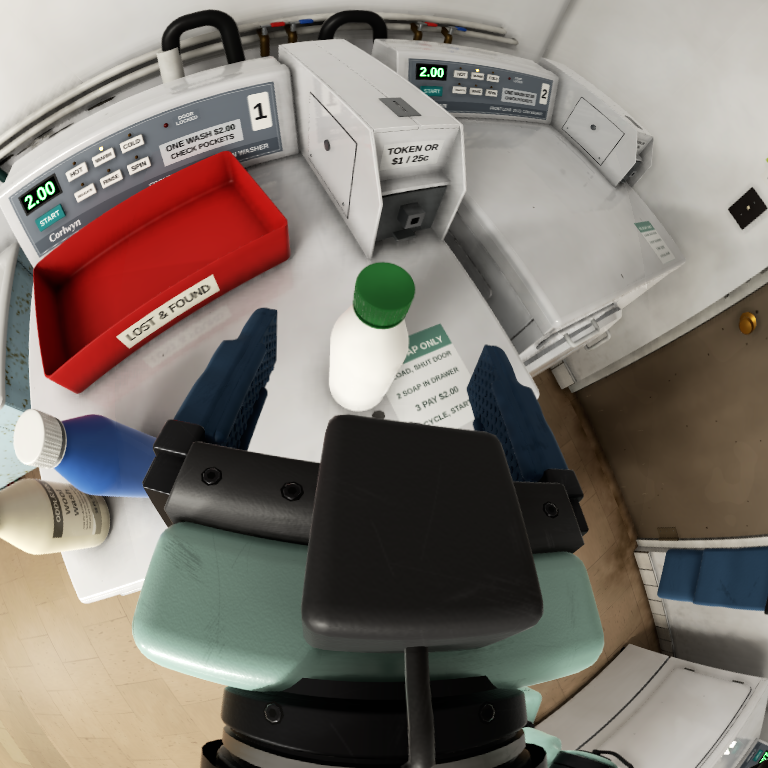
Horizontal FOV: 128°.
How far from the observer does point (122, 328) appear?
311 mm

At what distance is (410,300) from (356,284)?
0.035m

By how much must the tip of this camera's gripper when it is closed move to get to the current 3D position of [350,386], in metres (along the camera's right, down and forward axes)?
(-0.028, 0.017, 0.148)

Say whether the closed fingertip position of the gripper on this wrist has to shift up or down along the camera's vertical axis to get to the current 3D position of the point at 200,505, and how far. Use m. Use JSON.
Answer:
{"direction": "down", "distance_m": 0.039}

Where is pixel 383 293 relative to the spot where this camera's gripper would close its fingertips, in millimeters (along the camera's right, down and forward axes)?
(2, -40, 48)

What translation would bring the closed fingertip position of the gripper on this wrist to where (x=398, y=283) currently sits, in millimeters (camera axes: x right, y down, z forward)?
(12, -48, 52)

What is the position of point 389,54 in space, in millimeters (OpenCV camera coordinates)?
(12, -697, 486)

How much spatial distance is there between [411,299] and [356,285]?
3.5 cm

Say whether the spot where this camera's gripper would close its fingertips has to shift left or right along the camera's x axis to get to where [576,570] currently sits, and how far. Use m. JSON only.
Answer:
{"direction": "right", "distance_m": 0.045}

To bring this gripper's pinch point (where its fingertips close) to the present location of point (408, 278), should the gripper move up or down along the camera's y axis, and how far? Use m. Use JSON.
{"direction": "up", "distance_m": 0.052}

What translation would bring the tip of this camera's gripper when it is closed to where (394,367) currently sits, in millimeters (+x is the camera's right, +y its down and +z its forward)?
(11, 2, 117)

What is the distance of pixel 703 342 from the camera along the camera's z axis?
802 mm

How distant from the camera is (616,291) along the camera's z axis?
1.762 feet

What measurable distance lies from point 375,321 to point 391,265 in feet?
0.126

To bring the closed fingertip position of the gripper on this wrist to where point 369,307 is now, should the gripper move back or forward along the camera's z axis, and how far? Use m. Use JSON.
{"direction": "forward", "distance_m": 0.047}

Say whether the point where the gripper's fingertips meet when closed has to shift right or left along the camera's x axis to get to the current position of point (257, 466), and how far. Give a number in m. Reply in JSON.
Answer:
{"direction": "left", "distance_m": 0.025}

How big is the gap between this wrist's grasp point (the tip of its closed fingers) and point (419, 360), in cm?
26.6

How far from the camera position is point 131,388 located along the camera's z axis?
34.7 centimetres

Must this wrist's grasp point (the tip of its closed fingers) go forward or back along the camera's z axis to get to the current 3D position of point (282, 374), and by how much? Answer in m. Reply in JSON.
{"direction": "forward", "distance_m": 0.229}

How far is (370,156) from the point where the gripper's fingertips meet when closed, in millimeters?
287
